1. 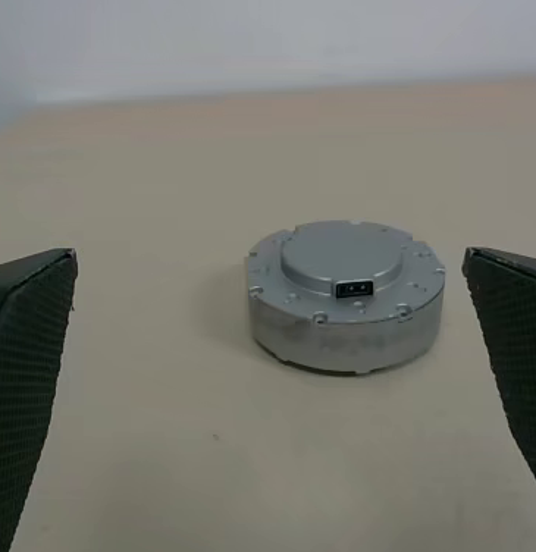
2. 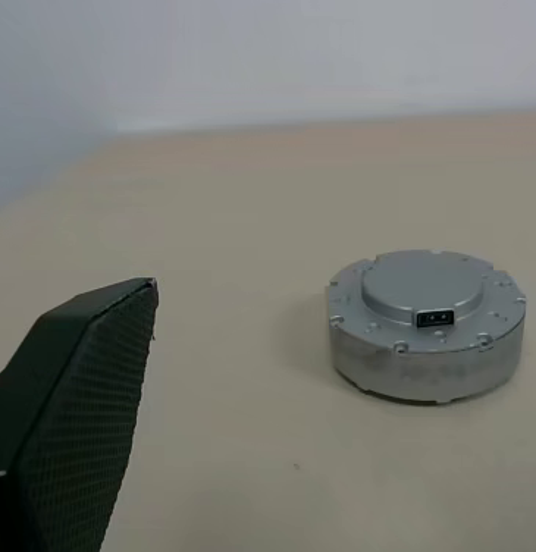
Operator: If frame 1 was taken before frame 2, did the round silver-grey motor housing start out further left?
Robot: Yes.
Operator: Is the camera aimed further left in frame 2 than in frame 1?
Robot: Yes.
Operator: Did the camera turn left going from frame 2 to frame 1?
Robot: No.
